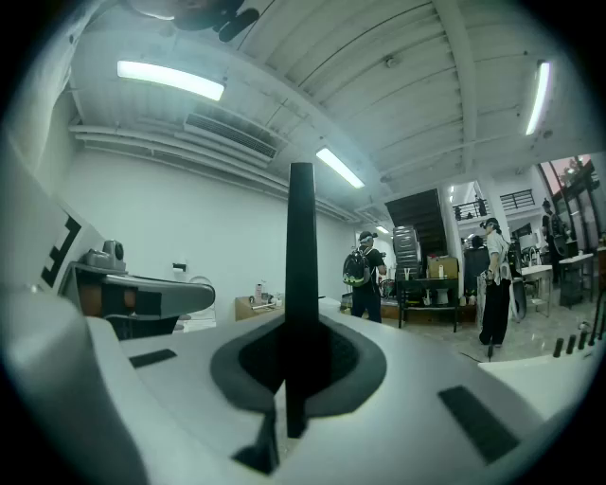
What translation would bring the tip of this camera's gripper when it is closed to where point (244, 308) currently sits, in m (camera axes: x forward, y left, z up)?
(1.458, 0.698, -0.772)

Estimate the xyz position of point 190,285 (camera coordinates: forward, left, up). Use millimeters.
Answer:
(110, 104, -42)

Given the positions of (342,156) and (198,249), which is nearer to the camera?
(198,249)

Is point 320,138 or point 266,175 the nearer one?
point 320,138

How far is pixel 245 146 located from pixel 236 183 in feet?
2.251

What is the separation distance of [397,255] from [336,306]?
171.8cm

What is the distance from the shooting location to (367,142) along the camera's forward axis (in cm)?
174.2

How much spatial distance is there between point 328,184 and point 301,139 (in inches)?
48.98

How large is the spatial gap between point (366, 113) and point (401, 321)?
308.6cm

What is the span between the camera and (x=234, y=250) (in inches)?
79.42

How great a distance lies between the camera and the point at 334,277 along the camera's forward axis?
346.7 cm

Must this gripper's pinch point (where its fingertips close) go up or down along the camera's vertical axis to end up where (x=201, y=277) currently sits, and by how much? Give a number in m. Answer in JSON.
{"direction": "down", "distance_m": 0.399}

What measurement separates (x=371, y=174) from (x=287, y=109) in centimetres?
187.2

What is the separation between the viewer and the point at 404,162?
6.597 ft

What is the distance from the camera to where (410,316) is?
2125 millimetres

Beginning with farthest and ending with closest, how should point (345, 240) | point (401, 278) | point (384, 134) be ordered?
point (345, 240)
point (401, 278)
point (384, 134)

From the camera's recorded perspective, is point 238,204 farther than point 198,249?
Yes

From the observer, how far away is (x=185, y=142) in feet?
4.141

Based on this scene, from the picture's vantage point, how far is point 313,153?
80.55 inches

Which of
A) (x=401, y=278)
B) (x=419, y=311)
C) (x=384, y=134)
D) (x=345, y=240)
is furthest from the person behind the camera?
(x=345, y=240)

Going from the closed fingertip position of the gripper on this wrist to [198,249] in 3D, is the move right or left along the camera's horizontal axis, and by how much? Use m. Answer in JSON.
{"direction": "left", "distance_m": 1.412}

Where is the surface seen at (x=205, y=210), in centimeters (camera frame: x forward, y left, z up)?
(180.7, 139.7, 42.4)

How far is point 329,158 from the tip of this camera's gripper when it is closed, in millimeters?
1987

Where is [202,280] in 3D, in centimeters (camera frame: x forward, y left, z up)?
(149.7, 122.9, -49.6)

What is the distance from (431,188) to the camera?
2.314 m

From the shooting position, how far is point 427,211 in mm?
2900

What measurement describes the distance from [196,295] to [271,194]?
2681 millimetres
